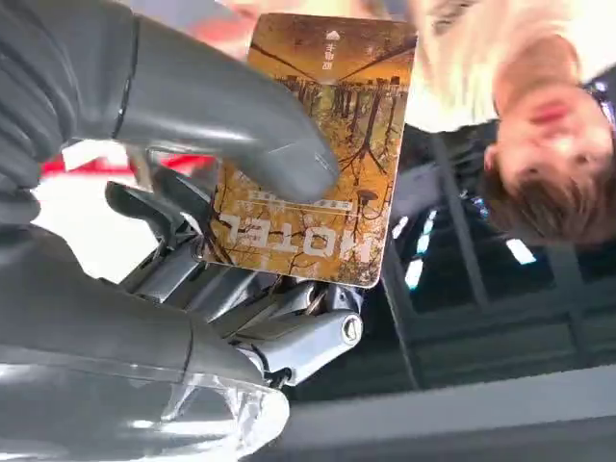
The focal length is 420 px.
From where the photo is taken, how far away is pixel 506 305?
2680 millimetres

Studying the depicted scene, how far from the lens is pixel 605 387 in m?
2.39

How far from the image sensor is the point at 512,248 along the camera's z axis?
2.67 m

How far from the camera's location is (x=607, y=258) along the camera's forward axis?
249.1cm

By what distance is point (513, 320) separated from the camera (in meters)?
2.66

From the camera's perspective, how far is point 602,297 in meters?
2.50

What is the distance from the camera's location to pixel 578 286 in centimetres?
254.4

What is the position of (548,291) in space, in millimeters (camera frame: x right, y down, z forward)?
(1543, 387, 2601)

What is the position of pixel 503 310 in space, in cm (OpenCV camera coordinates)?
(129.1, 52.4, 268.5)

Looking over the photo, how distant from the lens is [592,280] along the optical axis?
251.7 centimetres

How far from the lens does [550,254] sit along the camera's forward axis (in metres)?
2.60
